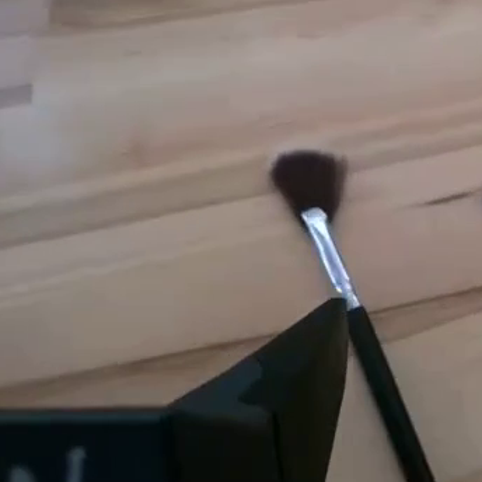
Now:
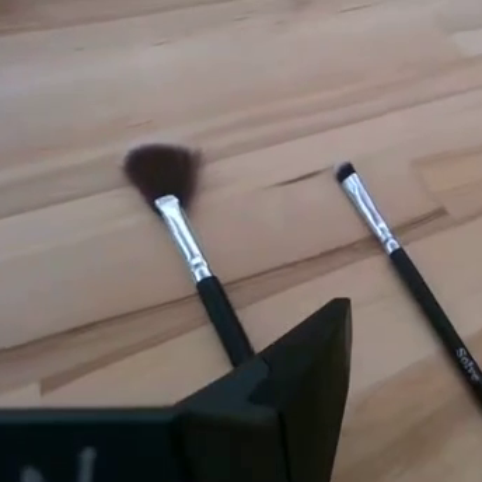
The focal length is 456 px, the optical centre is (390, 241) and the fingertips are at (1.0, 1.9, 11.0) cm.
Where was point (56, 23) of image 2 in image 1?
[205, 10]
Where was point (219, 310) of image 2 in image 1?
[365, 343]
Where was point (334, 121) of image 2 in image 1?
out of view
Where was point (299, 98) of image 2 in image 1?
[448, 105]
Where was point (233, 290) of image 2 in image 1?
[379, 321]
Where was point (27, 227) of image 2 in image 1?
[179, 230]
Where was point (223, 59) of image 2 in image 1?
[368, 56]
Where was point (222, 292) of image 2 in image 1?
[369, 322]
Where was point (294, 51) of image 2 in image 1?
[443, 50]
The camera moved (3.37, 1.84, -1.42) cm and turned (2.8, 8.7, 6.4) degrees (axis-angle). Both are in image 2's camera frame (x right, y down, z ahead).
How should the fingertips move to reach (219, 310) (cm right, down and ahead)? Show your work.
In image 1: (365, 343)
Lens distortion: small
With the camera's turn undone = (365, 343) rotated by (-2.8, -8.7, -6.4) degrees = (307, 375)
Shift in x = 307 - 219 = 88 px
Pixels from centre = 307 - 390 = -83 px
Depth = (focal length * move right - pixels from centre * move ahead) / shift = (456 * 3.37 - (-83) * (-1.42)) / 88 = (1536.72 - 117.86) / 88 = 1418.86 / 88 = 16.1 cm
Right of the camera = (x - centre x) * depth / focal length = (219 - 390) * 16.1 / 456 = -6.0 cm
Down from the camera = (y - centre y) * depth / focal length = (310 - 241) * 16.1 / 456 = 2.4 cm
From the fingertips = (right, down, depth) - fingertips = (-6.0, 2.4, 16.1) - (1.0, 1.9, 11.0) = (-7.0, 0.5, 5.1) cm
Between the fingers? no
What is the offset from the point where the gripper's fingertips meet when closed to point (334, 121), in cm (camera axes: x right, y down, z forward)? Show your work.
In image 1: out of view, so can't triangulate
Estimated depth ~ 22.1 cm
Right of the camera = (x - centre x) * depth / focal length = (334 - 390) * 22.1 / 456 = -2.7 cm
Down from the camera = (y - centre y) * depth / focal length = (121 - 241) * 22.1 / 456 = -5.8 cm
From the fingertips = (right, down, depth) - fingertips = (-2.7, -5.8, 22.1) - (1.0, 1.9, 11.0) = (-3.7, -7.7, 11.1) cm
Between the fingers? no
